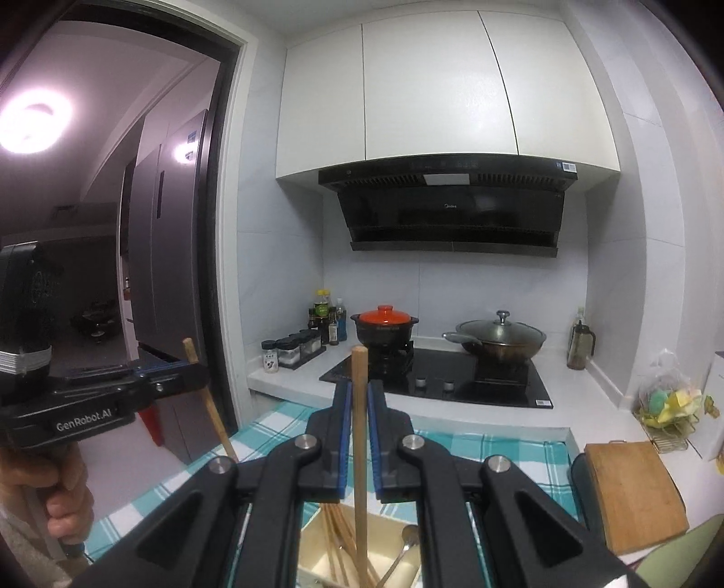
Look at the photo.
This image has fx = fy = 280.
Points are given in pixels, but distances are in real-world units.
What distance separates the point at (254, 448) from the point at (139, 175)?
=> 1.537 meters
What distance separates the point at (505, 241) from the point at (242, 146)?
=> 1.029 meters
What distance separates the point at (207, 432) from the point at (449, 309)?
=> 1.218 meters
which of the point at (139, 175) and the point at (242, 146) does the camera see from farther away
=> the point at (139, 175)
For this image, determine the depth of the point at (449, 309).
=> 1.175 meters
Is the point at (207, 432) more distant from the camera than 0.6 meters? Write 1 for yes and 0 for no.
=> 1
What's the distance to the point at (254, 448) from the camera position?
=> 0.612 meters
